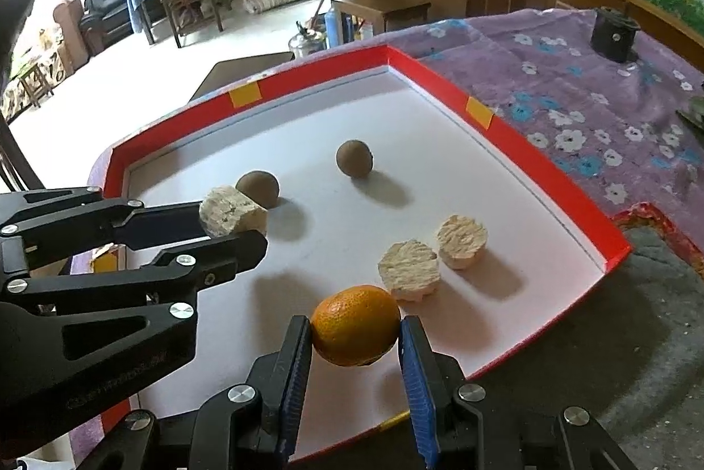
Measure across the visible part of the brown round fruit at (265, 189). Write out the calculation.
True size ~ 2.4 cm
Edges: (244, 174), (278, 199)
Size in pixels = sqrt((278 - 244)**2 + (199 - 174)**2) = 42 px
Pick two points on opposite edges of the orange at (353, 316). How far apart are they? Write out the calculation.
True size ~ 2.7 cm
Edges: (349, 288), (362, 366)
Size in pixels = sqrt((362 - 349)**2 + (366 - 288)**2) = 79 px
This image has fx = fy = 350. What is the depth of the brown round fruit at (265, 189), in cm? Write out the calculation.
Distance from the camera = focal length * true size / size in pixels = 350 * 2.4 / 42 = 20.0 cm
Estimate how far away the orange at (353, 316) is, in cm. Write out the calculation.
Distance from the camera = focal length * true size / size in pixels = 350 * 2.7 / 79 = 12.0 cm
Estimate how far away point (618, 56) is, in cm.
30.4
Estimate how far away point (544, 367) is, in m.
0.137
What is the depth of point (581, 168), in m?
0.212
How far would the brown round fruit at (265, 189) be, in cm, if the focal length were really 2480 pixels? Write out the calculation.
Distance from the camera = focal length * true size / size in pixels = 2480 * 2.4 / 42 = 141.7 cm
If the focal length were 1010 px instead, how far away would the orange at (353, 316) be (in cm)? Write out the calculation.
Distance from the camera = focal length * true size / size in pixels = 1010 * 2.7 / 79 = 34.5 cm
